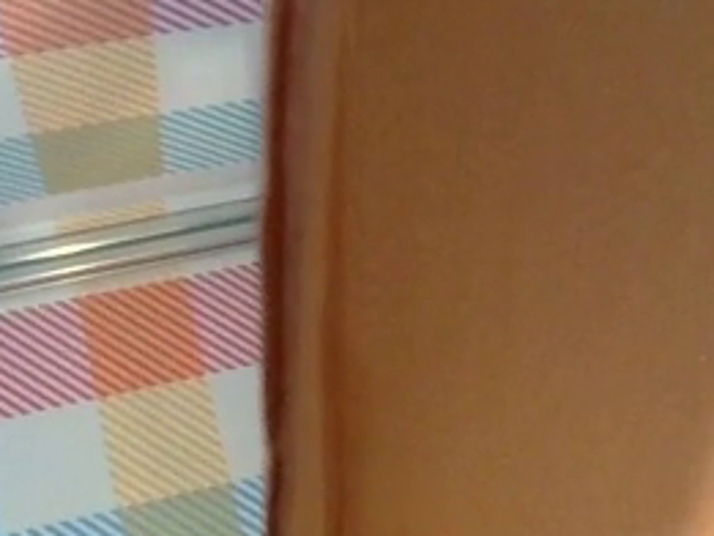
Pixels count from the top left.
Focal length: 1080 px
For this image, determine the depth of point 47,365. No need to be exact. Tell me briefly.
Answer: Roughly 83 cm from the viewpoint.
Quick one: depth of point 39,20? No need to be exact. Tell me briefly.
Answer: I'd say 60 cm.
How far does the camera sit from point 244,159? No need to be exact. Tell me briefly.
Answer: It's 81 cm away.
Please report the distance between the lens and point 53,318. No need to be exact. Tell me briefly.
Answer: Around 84 cm.
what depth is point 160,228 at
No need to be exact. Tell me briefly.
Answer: It's 86 cm away.
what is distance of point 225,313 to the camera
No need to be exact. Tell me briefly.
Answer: It's about 87 cm away.
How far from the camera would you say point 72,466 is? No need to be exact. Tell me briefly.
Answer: It's about 80 cm away.
